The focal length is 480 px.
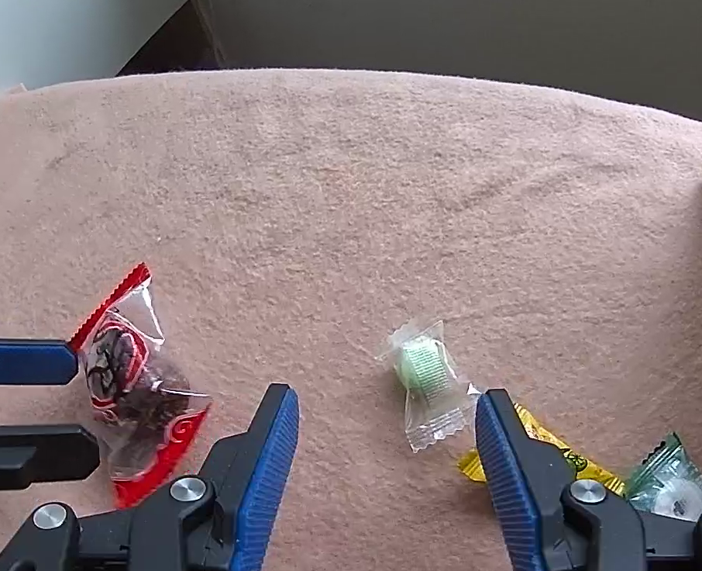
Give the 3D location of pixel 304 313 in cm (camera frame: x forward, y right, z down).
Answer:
(17.4, -1.7, 1.0)

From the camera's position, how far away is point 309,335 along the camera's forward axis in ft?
0.556

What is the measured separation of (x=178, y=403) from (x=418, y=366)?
77 millimetres

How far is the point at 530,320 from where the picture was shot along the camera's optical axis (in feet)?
0.504

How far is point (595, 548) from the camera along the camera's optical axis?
5.9 centimetres

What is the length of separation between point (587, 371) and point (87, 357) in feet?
0.572

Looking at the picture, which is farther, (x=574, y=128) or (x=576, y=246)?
(x=574, y=128)

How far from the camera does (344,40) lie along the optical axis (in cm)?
69.4

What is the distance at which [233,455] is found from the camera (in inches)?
3.56

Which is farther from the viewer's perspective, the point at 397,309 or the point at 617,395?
the point at 397,309

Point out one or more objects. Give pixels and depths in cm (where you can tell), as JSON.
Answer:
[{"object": "green wrapped candy", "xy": [423, 374], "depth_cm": 14.2}, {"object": "green ring candy", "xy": [671, 486]}, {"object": "yellow candy", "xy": [586, 468]}]

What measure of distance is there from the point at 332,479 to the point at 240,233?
0.109m

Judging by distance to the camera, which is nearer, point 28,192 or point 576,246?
point 576,246

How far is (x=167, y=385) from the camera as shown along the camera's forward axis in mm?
145

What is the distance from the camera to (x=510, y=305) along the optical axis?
0.158 meters

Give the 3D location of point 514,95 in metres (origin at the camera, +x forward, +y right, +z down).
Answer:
(0.206, 0.077, -0.091)

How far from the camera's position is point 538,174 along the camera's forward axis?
7.08 inches

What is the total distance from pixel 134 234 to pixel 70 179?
0.087 m
